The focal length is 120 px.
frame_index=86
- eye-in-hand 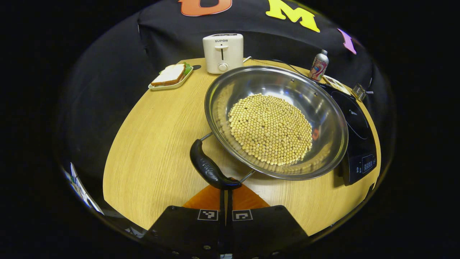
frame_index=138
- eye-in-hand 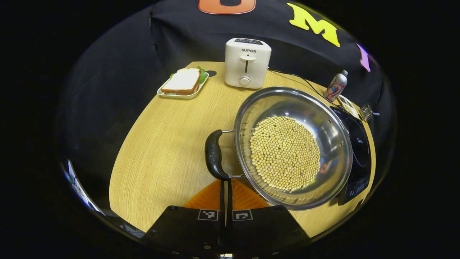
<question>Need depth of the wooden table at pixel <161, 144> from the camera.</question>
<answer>About 0.213 m.</answer>
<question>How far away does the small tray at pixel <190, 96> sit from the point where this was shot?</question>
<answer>0.268 m or so.</answer>
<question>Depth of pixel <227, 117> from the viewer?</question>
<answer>That's 0.256 m.</answer>
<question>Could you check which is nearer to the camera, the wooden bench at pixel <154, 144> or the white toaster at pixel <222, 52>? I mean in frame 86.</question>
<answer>Closer: the wooden bench</answer>
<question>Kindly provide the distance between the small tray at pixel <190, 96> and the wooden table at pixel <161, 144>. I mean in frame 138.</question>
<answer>Approximately 0.149 m.</answer>
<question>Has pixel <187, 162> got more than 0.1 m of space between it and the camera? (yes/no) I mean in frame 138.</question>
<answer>Yes</answer>
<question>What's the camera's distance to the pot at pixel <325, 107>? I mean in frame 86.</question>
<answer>It's 0.189 m away.</answer>
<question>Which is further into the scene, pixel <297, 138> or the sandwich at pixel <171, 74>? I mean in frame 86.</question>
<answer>It would be the sandwich at pixel <171, 74>.</answer>
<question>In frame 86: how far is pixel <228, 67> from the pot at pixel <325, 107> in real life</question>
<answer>It comes to 0.288 m.</answer>
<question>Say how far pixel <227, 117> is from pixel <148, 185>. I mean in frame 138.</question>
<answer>Approximately 0.241 m.</answer>
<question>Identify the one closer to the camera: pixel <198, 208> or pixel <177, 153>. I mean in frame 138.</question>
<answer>That's pixel <198, 208>.</answer>
